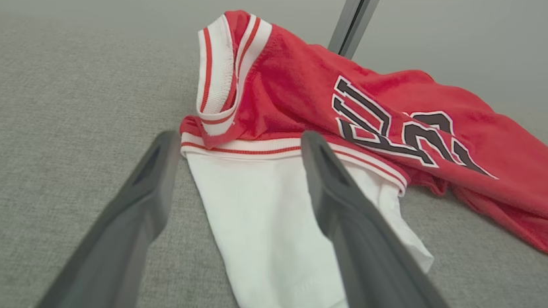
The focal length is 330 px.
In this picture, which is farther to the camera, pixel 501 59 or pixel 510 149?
pixel 501 59

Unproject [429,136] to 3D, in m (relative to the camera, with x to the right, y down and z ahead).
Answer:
(0.133, -0.016, 0.287)

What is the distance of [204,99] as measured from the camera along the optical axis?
0.201m

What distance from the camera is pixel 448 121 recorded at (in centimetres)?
32.1

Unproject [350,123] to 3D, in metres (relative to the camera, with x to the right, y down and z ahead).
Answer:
(0.054, -0.022, 0.235)

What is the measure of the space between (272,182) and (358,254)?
0.144m

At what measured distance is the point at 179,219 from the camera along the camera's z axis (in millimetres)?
185

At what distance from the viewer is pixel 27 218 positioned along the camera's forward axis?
16.2 centimetres

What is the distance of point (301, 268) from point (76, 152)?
15.5 centimetres

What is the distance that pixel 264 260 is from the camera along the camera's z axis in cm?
17.6

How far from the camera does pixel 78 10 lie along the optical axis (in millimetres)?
611

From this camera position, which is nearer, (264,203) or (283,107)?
(264,203)

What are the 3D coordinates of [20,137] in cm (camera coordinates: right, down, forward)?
(-16.5, -1.0, 19.7)

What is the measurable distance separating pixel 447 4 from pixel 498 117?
1.479 ft

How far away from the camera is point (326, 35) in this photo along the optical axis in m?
0.694

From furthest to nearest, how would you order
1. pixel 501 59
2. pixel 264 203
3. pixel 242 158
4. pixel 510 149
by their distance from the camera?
pixel 501 59
pixel 510 149
pixel 242 158
pixel 264 203

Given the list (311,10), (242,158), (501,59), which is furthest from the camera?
(501,59)

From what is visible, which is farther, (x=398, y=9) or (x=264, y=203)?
(x=398, y=9)

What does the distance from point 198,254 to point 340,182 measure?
11.5 cm

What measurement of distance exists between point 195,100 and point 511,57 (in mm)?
810

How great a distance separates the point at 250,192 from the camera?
20.5 cm

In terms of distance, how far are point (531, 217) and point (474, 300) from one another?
9.1cm

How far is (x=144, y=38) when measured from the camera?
354 mm
